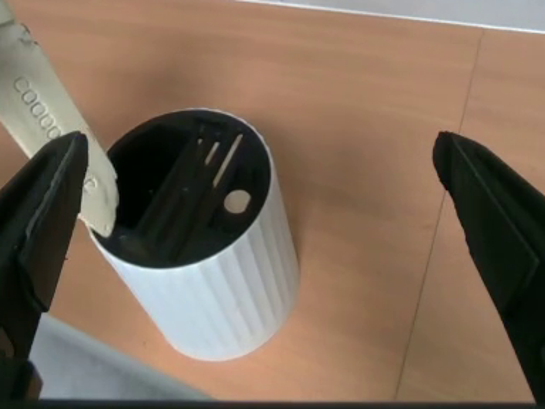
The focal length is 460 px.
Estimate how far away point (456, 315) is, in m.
0.449
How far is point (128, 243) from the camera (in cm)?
34.7
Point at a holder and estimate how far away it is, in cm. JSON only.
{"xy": [209, 277], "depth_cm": 34.1}
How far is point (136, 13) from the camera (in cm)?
88.9
